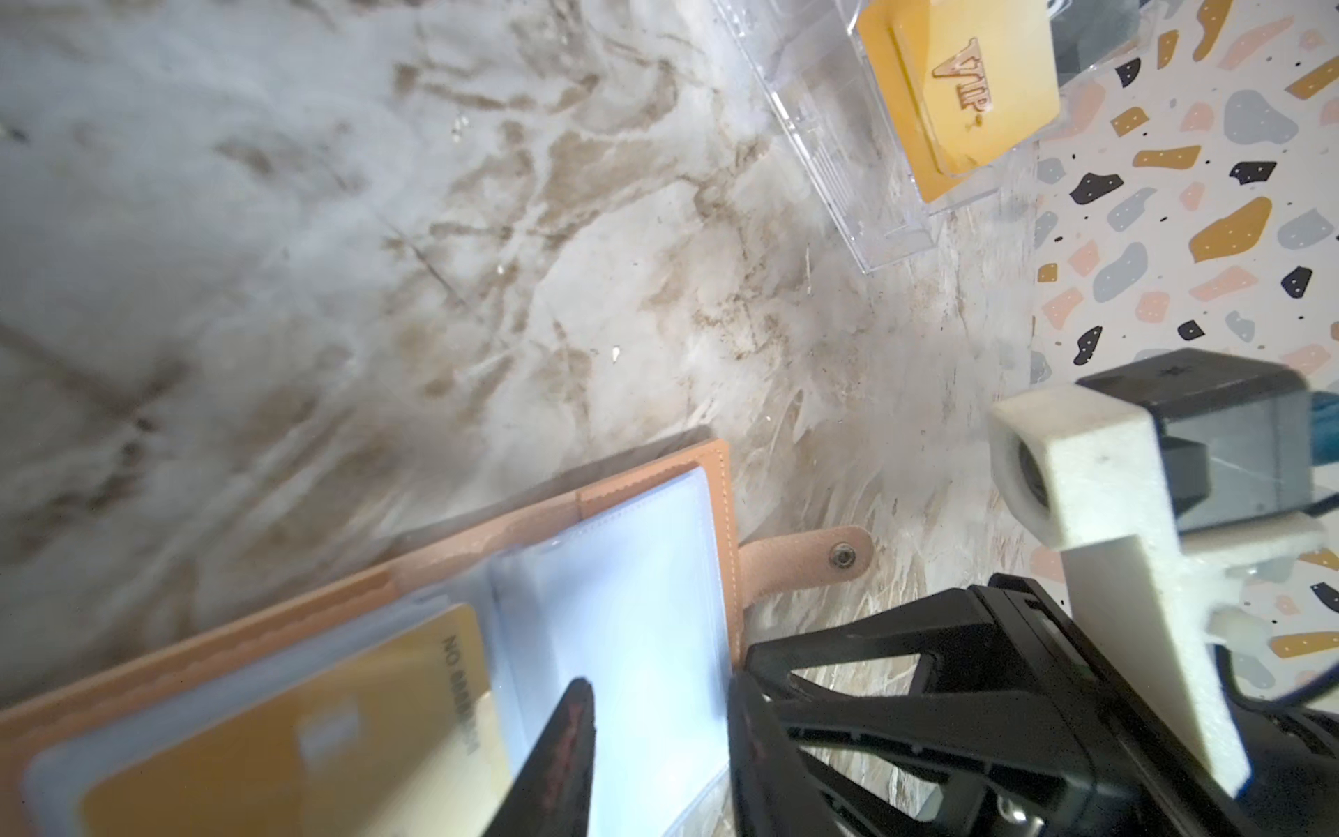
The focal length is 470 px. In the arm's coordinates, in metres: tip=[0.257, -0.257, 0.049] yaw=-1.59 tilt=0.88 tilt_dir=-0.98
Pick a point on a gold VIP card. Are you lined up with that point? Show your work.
Gold VIP card: at (369, 754)
Where the gripper would land, going straight down: (573, 651)
Error right in the image: about -0.044 m
Error up in the image: about -0.005 m
Image right, in the arm's axes = (cos(yaw), sin(yaw)) = (cos(-1.59), sin(-1.59)) = (-0.019, -1.000)
Image up, in the arm's axes = (-sin(yaw), cos(yaw)) = (1.000, -0.019)
Move = error right * image right + error up * image up = -0.044 * (-0.019, -1.000) + (-0.005) * (1.000, -0.019) = (-0.004, 0.044) m
Target = tip + move = (0.257, -0.257) + (-0.004, 0.044) = (0.253, -0.213) m
Length of the move = sqrt((-0.004)^2 + 0.044^2) = 0.044 m
Lined up (within 0.02 m)? 0.044 >= 0.02, so no
